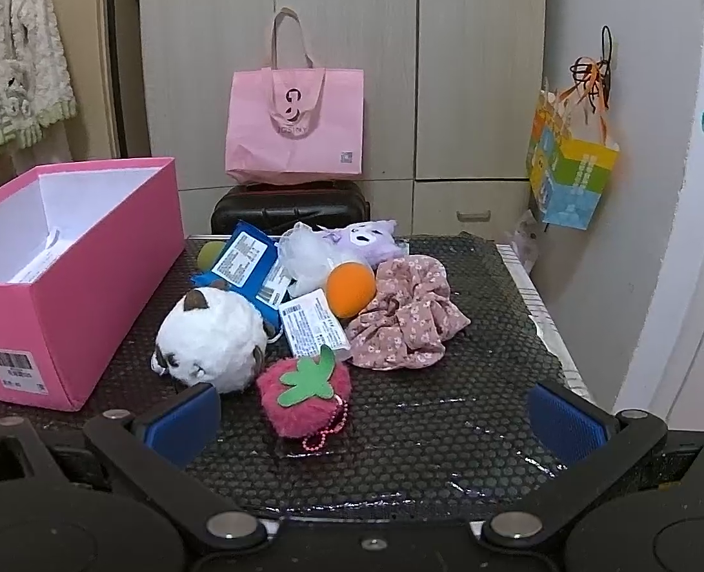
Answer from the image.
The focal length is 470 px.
Question: Is it more than 20 inches from the camera to the surface at (x=462, y=407)?
Answer: No

Question: I'm trying to figure out if the surface at (x=59, y=24) or the surface at (x=29, y=332) is closer to the camera. Which?
Answer: The surface at (x=29, y=332)

Question: Please identify which of the surface at (x=175, y=21) and the surface at (x=203, y=351) is nearest the camera.
Answer: The surface at (x=203, y=351)

